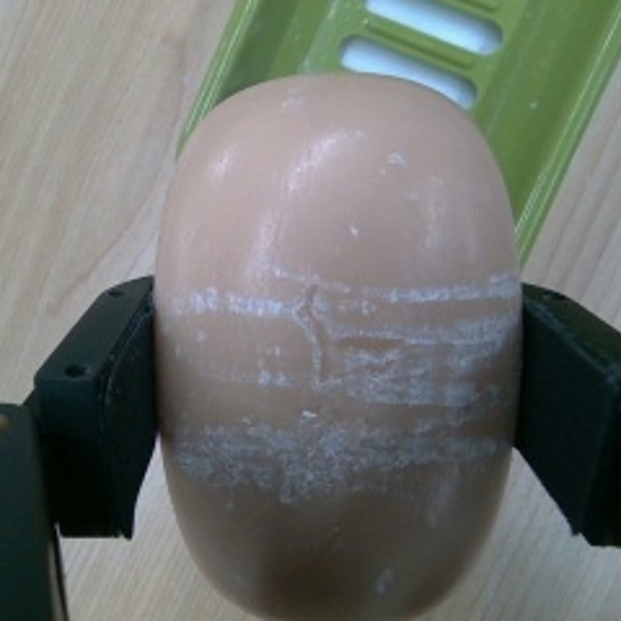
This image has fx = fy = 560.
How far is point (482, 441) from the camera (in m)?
0.075
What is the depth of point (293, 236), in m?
0.069
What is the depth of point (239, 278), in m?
0.071
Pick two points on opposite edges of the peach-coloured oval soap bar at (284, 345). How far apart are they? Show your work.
True span ≈ 5.0 cm
Endpoints: (156, 345), (518, 345)
Span in the image = 518 - 156 = 362 px
